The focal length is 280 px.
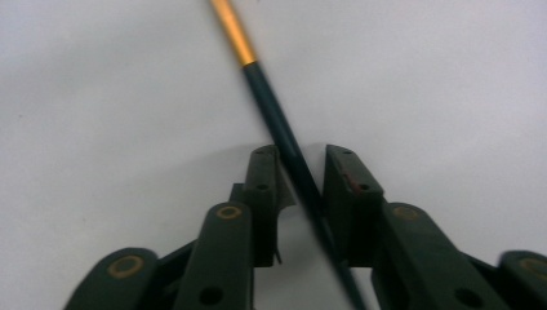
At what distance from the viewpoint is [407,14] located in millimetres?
105

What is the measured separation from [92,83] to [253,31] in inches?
2.56

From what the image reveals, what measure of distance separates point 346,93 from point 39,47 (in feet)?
0.39

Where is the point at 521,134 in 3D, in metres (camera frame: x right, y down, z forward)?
(0.098, -0.008, 0.110)

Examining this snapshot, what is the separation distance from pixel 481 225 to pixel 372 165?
0.172ft

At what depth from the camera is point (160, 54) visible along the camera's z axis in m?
0.11

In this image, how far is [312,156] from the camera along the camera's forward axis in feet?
0.36

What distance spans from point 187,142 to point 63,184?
0.172 ft

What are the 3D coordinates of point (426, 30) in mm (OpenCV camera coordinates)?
(58, -48, 106)

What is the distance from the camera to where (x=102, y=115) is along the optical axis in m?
0.11

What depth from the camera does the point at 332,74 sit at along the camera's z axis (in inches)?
4.22

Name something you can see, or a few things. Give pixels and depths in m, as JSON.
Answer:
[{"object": "thin dark brush", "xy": [271, 97], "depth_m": 0.106}]

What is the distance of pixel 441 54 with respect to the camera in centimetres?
10.7

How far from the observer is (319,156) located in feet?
0.36

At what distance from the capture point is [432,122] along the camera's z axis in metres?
0.11
